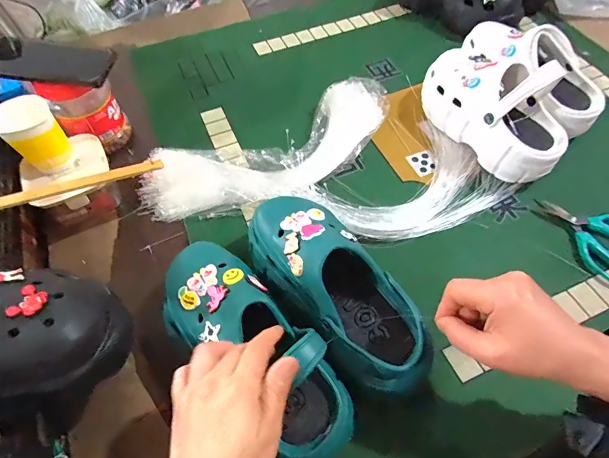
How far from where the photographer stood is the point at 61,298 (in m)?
0.323

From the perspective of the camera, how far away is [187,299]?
15.87 inches

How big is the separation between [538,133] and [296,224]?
390 mm

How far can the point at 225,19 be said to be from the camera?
32.43 inches

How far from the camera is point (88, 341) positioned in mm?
323

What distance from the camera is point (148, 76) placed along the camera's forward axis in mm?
726

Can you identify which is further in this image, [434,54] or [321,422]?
[434,54]

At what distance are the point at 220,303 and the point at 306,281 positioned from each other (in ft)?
0.293

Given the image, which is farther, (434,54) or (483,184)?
(434,54)

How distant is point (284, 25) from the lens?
2.576 ft

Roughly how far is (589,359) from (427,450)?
19.3 cm

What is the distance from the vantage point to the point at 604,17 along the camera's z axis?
833mm

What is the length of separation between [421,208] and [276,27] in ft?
1.649

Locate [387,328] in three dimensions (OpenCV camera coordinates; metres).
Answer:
(0.087, 0.104, 0.400)

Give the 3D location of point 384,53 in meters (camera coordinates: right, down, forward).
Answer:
(0.163, -0.358, 0.780)

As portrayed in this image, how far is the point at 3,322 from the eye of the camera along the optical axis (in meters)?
0.295

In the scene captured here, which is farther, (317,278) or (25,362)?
(317,278)

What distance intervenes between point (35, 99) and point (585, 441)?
2.229ft

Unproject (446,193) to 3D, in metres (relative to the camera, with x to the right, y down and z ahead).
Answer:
(0.210, -0.052, 0.564)

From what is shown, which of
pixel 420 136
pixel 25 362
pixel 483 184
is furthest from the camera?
pixel 420 136

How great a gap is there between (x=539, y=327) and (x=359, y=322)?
171mm

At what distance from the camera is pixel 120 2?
3.482ft

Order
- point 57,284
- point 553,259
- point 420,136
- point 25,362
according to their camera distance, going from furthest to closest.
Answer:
point 420,136 → point 553,259 → point 57,284 → point 25,362
